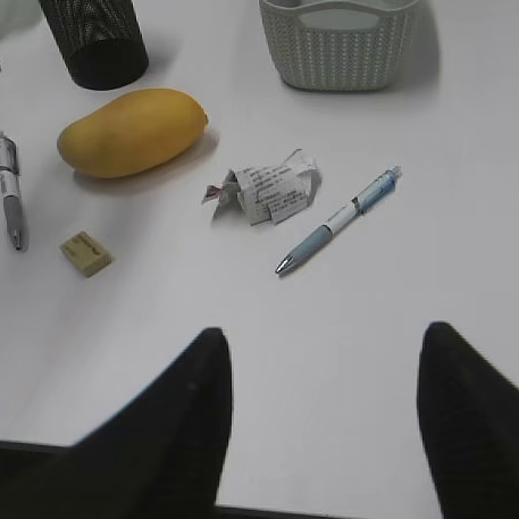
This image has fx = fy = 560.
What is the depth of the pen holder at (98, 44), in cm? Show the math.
Real span ~ 7.4 cm
Edges: (59, 49), (138, 27)
Span in the image = sqrt((138 - 59)**2 + (49 - 27)**2) = 82 px
Depth = focal length * real span / span in the image = 560 * 7.4 / 82 = 50.5 cm
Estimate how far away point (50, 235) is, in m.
0.429
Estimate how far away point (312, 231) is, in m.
0.430
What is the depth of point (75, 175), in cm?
46.8
